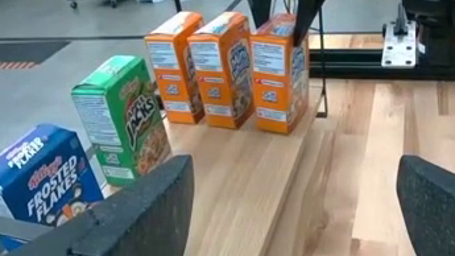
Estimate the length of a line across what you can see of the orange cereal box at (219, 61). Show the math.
Physical size ≈ 13.3 cm
Edge pixels: (217, 18), (224, 127)
Apparent size = √((224 − 217)² + (127 − 18)²) = 109 px
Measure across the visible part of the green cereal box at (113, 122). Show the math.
Physical size ≈ 7.9 cm
Edge pixels: (87, 133), (157, 105)
Apparent size = √((157 − 87)² + (133 − 105)²) = 75 px
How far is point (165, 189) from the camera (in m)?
0.08
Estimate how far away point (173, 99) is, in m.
0.54
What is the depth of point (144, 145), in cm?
45.3
